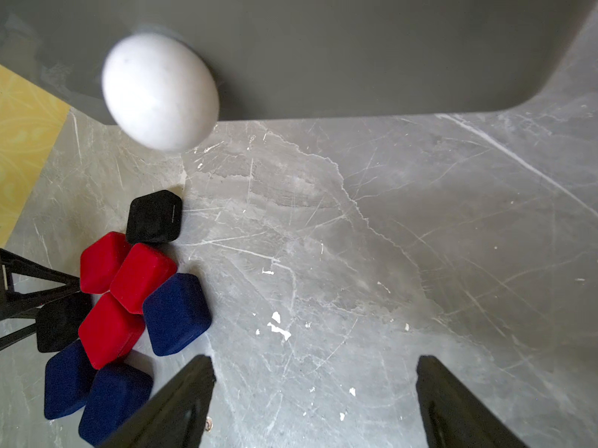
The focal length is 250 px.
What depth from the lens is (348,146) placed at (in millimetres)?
248

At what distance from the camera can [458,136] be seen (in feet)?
0.691

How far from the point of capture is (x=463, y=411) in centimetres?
6.6

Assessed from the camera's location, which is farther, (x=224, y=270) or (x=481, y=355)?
(x=224, y=270)

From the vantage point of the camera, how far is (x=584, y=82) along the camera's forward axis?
0.611 ft

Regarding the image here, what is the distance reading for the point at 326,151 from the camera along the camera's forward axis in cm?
25.6

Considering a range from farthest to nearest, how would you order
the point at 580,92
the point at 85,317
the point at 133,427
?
the point at 85,317 → the point at 580,92 → the point at 133,427

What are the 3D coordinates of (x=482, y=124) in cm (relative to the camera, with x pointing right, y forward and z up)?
(15.5, 20.6, 7.9)

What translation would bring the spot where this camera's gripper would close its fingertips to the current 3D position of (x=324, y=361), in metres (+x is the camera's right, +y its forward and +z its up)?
(0.016, 0.106, -0.051)

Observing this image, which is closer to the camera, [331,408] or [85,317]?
[331,408]

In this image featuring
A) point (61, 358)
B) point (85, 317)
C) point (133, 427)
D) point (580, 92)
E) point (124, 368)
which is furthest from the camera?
point (85, 317)

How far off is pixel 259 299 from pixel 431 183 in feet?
0.587

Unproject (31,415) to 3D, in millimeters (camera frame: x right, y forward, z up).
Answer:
(-308, 305, -206)

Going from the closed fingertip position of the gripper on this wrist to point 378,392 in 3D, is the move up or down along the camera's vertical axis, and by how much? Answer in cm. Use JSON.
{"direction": "down", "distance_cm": 6.3}

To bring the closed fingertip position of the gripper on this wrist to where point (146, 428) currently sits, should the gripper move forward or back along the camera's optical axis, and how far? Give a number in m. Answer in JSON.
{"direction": "back", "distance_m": 0.029}

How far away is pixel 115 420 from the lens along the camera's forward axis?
22.8 cm

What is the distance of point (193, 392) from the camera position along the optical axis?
0.288ft

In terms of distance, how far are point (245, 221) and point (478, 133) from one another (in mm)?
226

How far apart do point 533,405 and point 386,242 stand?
129 millimetres

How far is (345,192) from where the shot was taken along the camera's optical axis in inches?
9.26

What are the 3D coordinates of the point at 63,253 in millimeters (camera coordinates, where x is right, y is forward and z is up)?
(-334, 374, -39)

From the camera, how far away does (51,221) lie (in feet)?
1.343

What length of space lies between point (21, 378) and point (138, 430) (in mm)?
425

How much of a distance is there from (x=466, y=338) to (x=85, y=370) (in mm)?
353

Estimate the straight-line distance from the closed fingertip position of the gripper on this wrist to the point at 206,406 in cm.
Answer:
4.3

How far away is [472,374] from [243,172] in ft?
0.867
